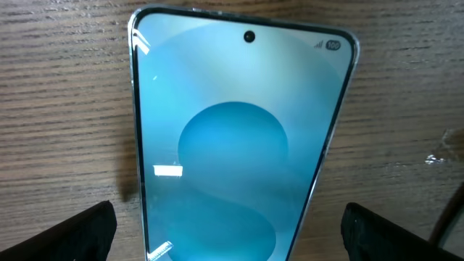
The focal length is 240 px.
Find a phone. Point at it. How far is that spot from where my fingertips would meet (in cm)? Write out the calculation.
Where the fingertips would meet: at (230, 214), depth ~ 9.5 cm
Phone: at (241, 77), depth ~ 7.7 cm
Forward = object depth - fingertip depth = 7.7 - 9.5 = -1.8 cm
Right of the fingertips ~ 0.4 cm
Down from the fingertips ~ -5.1 cm
Straight-line distance = sqrt(forward**2 + right**2 + down**2) = sqrt((-1.8)**2 + 0.4**2 + (-5.1)**2) = 5.4 cm
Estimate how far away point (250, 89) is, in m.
0.079
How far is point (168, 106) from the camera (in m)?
0.080
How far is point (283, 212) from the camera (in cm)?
10.6
